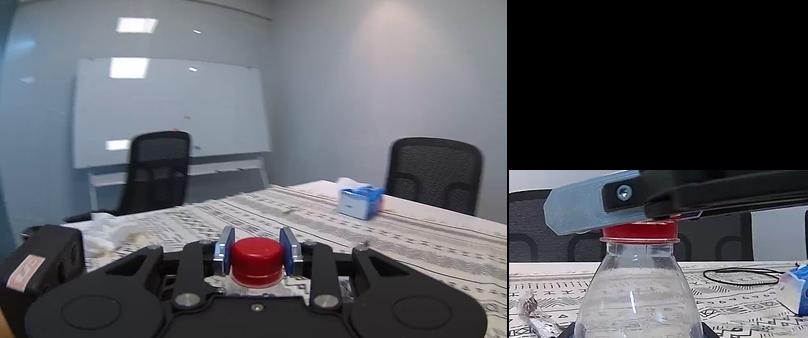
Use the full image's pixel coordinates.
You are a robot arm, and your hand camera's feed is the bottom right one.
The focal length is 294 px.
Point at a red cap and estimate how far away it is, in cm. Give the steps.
Location: (638, 231)
Edges: (603, 234), (677, 231)
Apparent size = √((677 − 603)² + (234 − 231)²) = 74 px
Physical size ≈ 2.8 cm
Depth = focal length × physical size ÷ apparent size = 294 × 2.8 ÷ 74 = 11.1 cm
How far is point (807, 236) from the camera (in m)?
1.24
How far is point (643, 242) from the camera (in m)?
0.11
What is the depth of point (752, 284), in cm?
69.3
